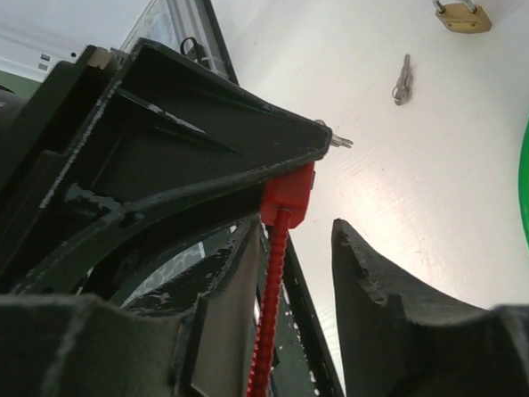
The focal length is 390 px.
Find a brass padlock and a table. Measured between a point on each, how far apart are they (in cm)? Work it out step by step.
Brass padlock: at (463, 15), depth ≈ 30.7 cm
Table: at (418, 193), depth ≈ 34.4 cm
Difference in the image plane ≈ 14.6 cm
Depth difference = 34.4 − 30.7 = 3.7 cm
Distance = √(difference in the image plane² + depth difference²) = √(14.6² + 3.7²) = 15.1 cm
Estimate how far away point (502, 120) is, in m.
0.30
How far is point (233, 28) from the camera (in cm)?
55.8
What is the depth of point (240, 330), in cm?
8.4
